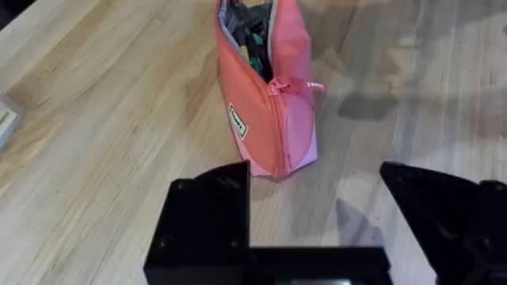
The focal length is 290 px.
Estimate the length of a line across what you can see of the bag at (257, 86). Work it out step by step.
Real size ≈ 9.4 cm
Edges: (224, 95), (309, 73)
Size in pixels = √((309 − 224)² + (95 − 73)²) = 88 px
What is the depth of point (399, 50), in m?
0.41
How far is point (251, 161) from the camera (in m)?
0.30
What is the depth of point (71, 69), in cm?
37.6
